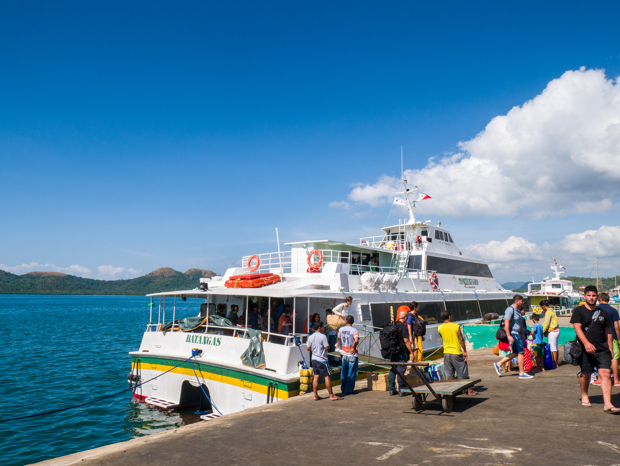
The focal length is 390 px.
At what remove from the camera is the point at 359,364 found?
10695mm

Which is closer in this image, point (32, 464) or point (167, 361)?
point (32, 464)

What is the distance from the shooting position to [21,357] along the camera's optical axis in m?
21.8

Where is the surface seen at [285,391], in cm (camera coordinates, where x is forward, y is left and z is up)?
(866, 55, -347)

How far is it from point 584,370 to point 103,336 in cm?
3398

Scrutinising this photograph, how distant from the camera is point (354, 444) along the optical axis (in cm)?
492

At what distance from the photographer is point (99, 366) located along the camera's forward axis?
762 inches

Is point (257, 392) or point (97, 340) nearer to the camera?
point (257, 392)

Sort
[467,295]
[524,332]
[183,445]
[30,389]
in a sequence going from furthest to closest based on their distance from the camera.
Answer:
[467,295], [30,389], [524,332], [183,445]

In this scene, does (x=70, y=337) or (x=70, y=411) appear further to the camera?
(x=70, y=337)

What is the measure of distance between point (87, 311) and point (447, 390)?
2820 inches

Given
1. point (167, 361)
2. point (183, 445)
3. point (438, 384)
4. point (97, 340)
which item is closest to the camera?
point (183, 445)

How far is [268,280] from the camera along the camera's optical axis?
1279 centimetres

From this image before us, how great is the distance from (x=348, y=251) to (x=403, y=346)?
8166 mm

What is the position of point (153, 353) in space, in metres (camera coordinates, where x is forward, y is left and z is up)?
(11.80, 4.67, -3.59)

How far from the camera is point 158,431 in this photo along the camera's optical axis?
10.5 meters

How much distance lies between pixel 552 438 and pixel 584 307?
1.98 meters

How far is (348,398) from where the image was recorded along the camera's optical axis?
25.4 ft

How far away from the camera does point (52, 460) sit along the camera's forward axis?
4891mm

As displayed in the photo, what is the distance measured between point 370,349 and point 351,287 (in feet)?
6.94

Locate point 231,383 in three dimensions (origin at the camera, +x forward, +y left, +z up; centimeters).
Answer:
(971, 193, -370)

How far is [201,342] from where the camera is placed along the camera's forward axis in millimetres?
10773

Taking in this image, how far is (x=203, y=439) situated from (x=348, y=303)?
5.05 meters
